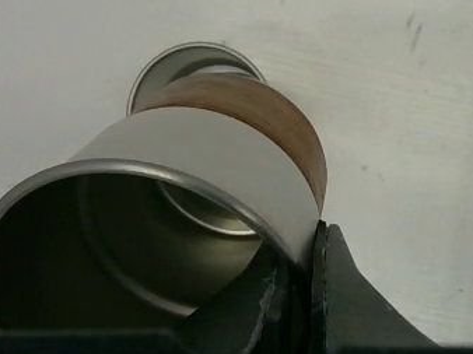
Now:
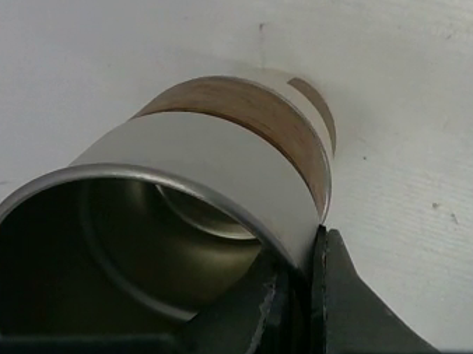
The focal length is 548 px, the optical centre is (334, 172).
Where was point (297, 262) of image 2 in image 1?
on the gripper
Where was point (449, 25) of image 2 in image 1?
[359, 32]
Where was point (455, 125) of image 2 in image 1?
[371, 103]
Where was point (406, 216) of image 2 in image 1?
[343, 179]
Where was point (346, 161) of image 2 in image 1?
hidden
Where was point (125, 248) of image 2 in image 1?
moved
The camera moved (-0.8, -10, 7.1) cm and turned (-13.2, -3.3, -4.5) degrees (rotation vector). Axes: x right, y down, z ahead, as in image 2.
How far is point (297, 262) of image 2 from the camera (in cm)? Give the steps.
In image 1: it moves with the camera, so can't triangulate
Depth ≈ 12.1 cm
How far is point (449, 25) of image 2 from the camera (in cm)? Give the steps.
In image 1: (359, 32)
Lens distortion: small
Corrected for the turn = (359, 32) rotated by (13.2, 3.3, 4.5) degrees = (412, -111)
Shift in y = -111 − 25 = -136 px
Pixels from centre = -111 − 172 = -283 px
Depth = (focal length × move down − pixels from centre × move ahead) / shift = (548 × (-10) − (-283) × 7.1) / (-136) = (-5480 − (-2009.3)) / (-136) = -3470.7 / (-136) = 25.5 cm
